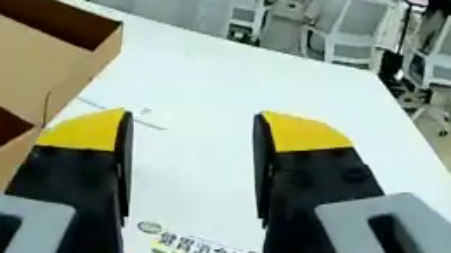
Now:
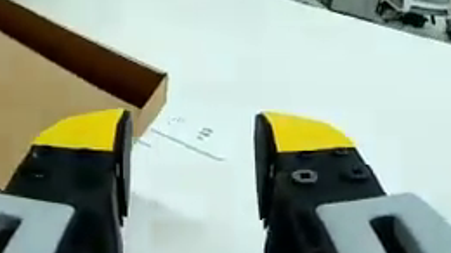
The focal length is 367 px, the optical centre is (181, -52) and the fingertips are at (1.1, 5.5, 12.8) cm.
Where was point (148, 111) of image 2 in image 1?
[100, 55]
